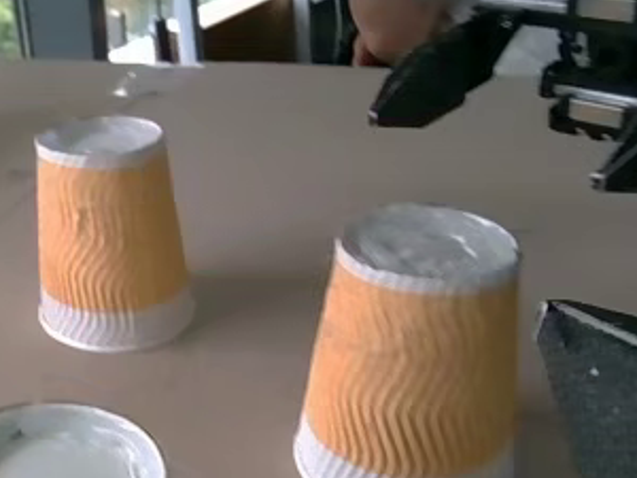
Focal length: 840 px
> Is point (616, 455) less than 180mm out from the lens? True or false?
true
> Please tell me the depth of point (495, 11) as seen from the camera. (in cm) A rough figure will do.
34cm
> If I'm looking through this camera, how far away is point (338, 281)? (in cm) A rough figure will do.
25cm
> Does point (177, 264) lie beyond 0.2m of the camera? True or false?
true
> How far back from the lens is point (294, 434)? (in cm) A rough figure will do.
30cm
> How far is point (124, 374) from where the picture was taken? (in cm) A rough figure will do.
33cm
